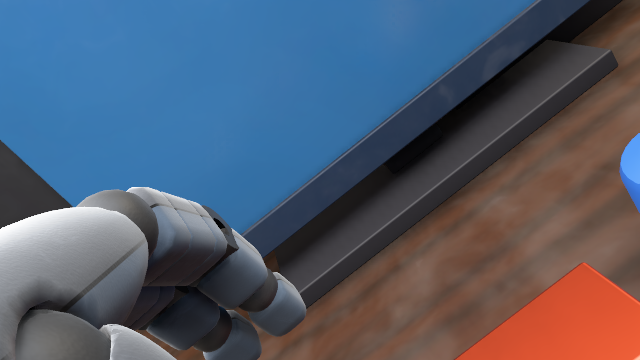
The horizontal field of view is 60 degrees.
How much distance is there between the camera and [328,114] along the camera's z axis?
454 millimetres

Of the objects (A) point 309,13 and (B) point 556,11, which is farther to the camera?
(B) point 556,11

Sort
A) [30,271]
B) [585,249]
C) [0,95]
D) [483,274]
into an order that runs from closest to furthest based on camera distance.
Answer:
[30,271]
[585,249]
[483,274]
[0,95]

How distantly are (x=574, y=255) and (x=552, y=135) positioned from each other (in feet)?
0.45

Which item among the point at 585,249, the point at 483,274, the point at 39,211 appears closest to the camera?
the point at 585,249

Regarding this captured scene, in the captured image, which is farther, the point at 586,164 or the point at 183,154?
the point at 183,154

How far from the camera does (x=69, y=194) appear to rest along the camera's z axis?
0.43 meters

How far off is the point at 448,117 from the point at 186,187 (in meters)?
0.26

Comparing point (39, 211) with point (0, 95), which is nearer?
point (0, 95)

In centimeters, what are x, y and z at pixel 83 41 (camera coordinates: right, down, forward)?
(-17.2, -10.0, 39.9)

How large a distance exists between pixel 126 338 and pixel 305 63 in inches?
15.02

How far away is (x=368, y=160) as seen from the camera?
0.47 metres

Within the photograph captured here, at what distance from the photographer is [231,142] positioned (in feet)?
1.46

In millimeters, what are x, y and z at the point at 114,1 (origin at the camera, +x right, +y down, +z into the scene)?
(-147, -128, 395)

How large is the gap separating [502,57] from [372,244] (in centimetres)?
19.2

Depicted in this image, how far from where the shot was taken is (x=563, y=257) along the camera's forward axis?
341 millimetres

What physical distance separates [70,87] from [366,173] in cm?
24.2

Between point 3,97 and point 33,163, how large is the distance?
53mm

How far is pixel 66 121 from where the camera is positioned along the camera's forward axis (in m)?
0.41

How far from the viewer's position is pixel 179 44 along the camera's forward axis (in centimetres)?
41.3

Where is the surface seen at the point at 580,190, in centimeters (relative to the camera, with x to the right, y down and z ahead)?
(17.8, 0.7, 37.6)

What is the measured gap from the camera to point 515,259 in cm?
36.5

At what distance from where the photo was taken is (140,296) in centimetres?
13.3
